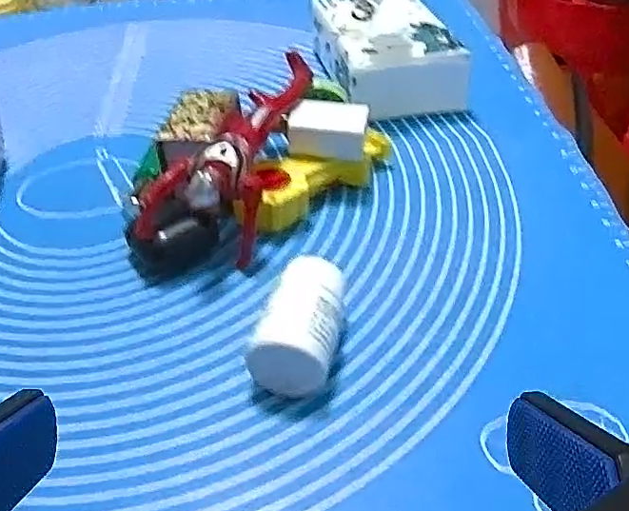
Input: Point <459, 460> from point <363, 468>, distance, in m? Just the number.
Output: 0.042
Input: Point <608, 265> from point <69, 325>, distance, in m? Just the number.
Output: 0.304
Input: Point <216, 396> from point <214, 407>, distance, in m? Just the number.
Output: 0.007
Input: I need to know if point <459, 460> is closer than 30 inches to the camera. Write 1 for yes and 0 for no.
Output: 1
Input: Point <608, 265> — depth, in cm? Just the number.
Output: 39.3
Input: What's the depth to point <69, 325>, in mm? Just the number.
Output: 360
